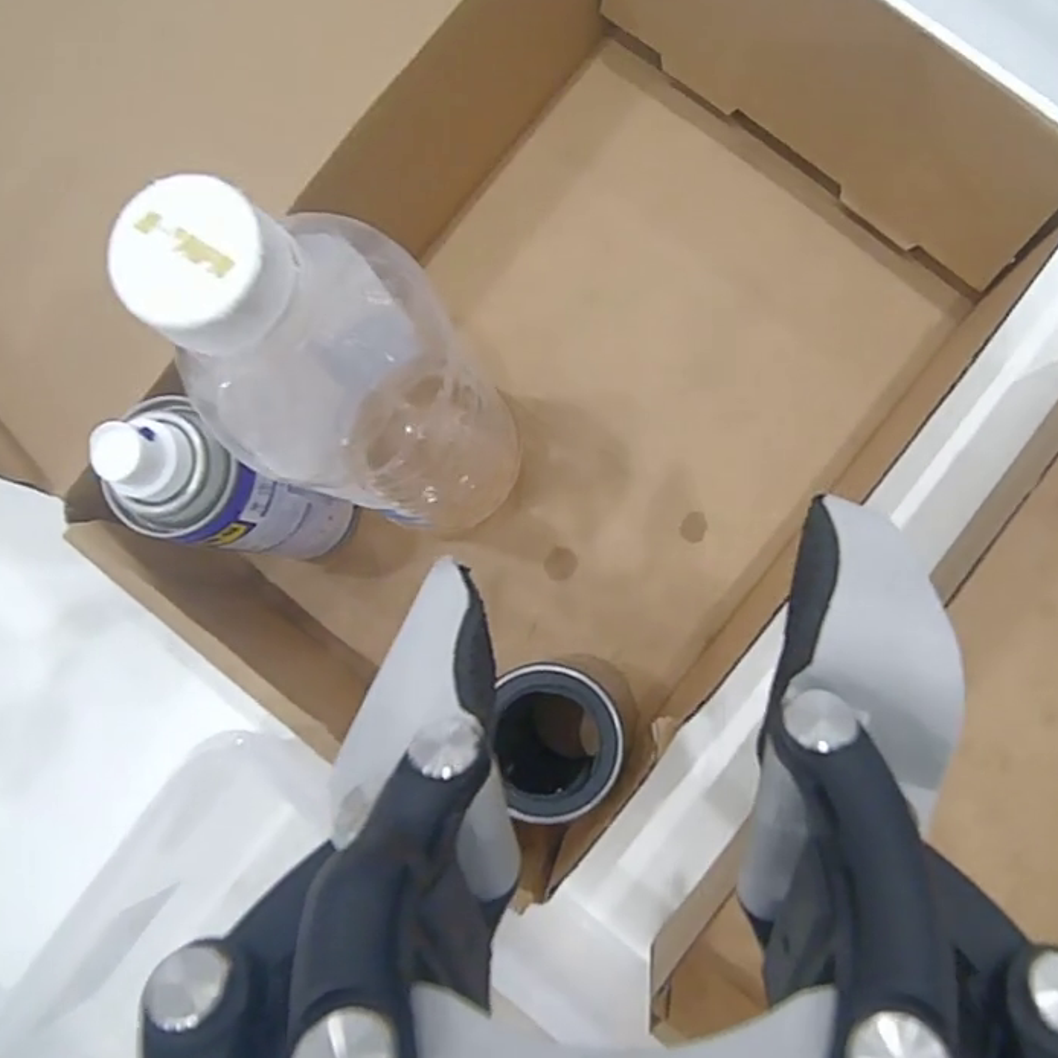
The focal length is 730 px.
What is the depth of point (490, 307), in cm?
30.9
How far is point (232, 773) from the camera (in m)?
0.220
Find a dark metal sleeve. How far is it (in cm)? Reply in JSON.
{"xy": [560, 746], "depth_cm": 28.0}
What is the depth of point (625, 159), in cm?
30.9
